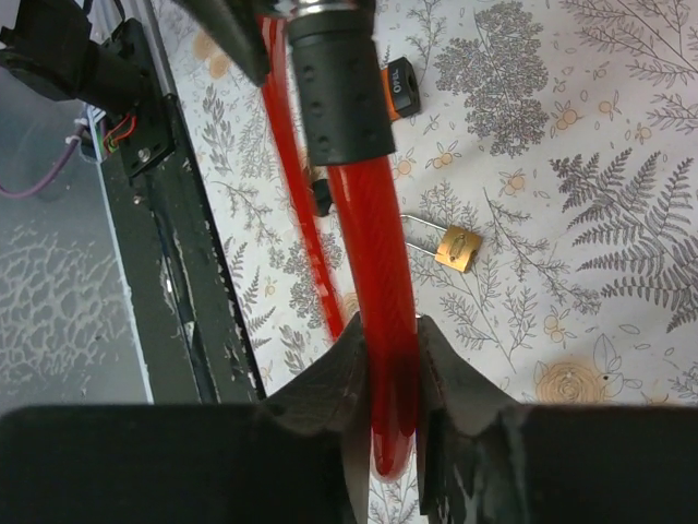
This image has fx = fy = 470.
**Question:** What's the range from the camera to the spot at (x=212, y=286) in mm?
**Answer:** ~471mm.

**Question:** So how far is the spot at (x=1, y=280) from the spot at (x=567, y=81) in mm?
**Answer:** ~701mm.

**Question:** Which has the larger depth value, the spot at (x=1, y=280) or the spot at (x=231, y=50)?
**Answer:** The spot at (x=1, y=280).

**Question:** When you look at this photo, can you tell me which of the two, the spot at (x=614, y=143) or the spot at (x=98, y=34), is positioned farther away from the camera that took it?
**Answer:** The spot at (x=98, y=34).

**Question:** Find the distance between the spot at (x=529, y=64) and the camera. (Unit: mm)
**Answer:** ~350mm.

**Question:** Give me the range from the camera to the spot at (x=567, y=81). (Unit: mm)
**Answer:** ~334mm.

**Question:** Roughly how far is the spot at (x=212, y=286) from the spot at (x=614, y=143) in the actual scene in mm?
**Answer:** ~370mm.

